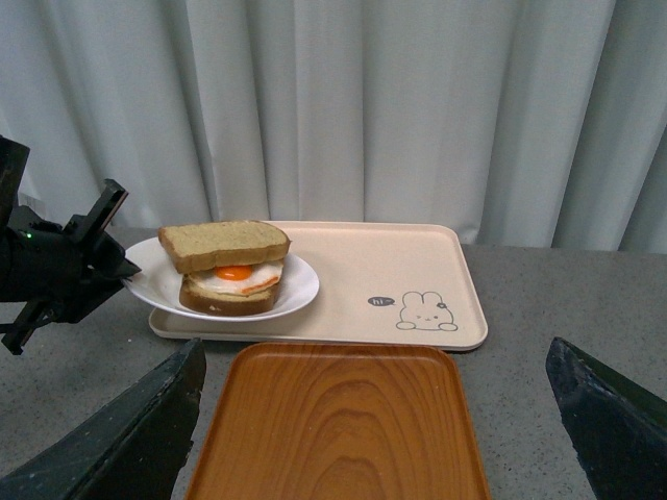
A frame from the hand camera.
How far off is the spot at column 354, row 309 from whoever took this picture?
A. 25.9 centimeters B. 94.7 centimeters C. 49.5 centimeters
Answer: C
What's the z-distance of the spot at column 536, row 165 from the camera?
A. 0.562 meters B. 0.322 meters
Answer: A
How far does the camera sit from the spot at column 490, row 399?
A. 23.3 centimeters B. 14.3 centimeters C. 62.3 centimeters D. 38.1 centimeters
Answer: D
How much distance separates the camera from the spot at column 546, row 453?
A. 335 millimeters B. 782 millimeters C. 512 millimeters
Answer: A
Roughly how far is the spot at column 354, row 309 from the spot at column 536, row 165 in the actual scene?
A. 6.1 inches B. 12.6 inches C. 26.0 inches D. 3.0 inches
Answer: B
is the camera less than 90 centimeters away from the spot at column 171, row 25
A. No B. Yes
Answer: B
